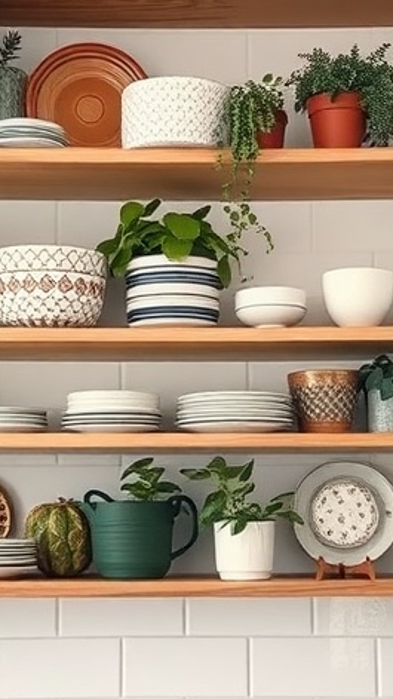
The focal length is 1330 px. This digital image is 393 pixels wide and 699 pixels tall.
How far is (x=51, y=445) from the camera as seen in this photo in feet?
6.52

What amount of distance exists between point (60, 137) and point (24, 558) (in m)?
0.66

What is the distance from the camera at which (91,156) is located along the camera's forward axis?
2054mm

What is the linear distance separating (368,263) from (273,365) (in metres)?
0.24

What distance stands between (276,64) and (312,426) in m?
0.66

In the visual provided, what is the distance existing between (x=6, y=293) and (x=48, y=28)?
0.55 m

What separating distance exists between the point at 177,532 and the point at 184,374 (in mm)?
269

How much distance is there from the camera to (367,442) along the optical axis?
202 cm

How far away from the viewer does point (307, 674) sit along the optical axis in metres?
2.20

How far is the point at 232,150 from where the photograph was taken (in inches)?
81.3

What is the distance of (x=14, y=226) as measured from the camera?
7.52 feet

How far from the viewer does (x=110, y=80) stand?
2273 mm

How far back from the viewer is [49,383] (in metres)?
2.25

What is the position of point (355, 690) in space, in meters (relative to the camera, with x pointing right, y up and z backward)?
(0.27, -0.57, -2.20)

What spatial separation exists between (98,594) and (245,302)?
505 mm

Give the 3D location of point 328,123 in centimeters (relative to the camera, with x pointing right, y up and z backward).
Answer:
(21, 36, -216)

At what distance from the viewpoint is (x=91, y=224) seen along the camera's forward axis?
2293 millimetres

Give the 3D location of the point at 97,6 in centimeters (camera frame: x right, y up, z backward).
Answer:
(-16, 56, -225)
